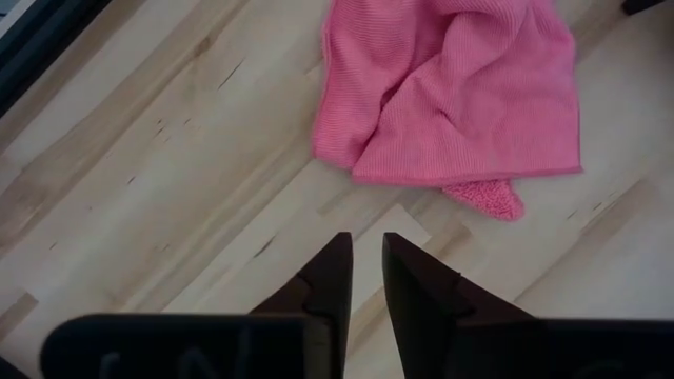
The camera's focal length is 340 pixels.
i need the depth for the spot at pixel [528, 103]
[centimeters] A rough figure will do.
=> Close to 26 centimeters.
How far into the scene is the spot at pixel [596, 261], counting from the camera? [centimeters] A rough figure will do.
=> It's about 30 centimeters away.
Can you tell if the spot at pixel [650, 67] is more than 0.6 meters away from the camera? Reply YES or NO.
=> NO
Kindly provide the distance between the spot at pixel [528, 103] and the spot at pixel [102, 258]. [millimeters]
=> Around 355 millimeters, point to point.
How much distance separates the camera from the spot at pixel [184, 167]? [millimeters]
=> Around 261 millimeters.
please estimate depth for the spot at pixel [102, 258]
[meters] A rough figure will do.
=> Somewhere near 0.27 meters.
